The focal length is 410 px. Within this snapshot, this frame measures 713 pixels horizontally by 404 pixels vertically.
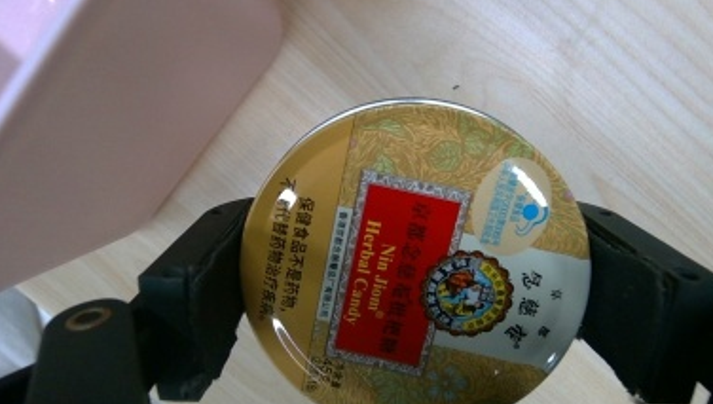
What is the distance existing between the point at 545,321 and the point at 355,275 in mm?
35

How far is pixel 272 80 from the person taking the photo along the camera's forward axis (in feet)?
0.67

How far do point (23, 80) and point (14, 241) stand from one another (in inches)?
2.37

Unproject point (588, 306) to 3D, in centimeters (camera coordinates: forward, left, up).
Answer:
(7.7, -4.4, -2.0)

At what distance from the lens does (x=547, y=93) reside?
191mm

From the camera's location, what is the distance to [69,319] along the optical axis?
0.06 metres

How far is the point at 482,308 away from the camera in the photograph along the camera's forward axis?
0.07 m

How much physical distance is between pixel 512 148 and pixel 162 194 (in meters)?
0.18

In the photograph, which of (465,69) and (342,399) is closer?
(342,399)

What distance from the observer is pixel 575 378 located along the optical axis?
21.3 cm

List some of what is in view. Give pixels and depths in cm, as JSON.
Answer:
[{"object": "tin", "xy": [418, 255], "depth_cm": 7.0}]

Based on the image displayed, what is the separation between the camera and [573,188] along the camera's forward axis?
0.20m

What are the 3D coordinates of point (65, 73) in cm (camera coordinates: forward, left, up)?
(8.9, 6.3, 2.8)

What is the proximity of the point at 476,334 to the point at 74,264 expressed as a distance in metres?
0.24

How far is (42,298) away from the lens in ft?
0.79

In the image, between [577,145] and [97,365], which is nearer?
[97,365]

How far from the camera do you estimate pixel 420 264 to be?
7.0 cm
